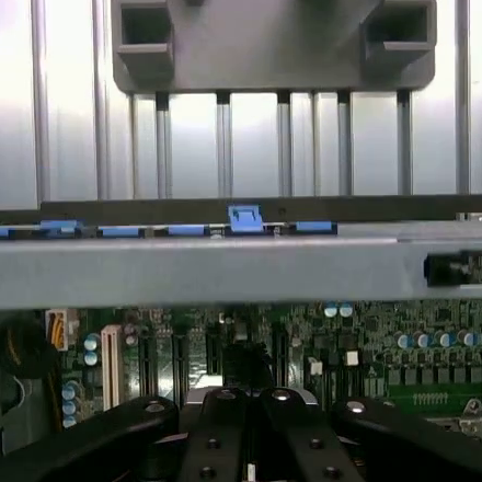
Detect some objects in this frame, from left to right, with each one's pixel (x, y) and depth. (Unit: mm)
- blue plastic clip: [105, 231]; 137 mm
- blue plastic clip: [182, 229]; 137 mm
- blue plastic clip: [243, 219]; 150 mm
- blue plastic clip: [301, 226]; 138 mm

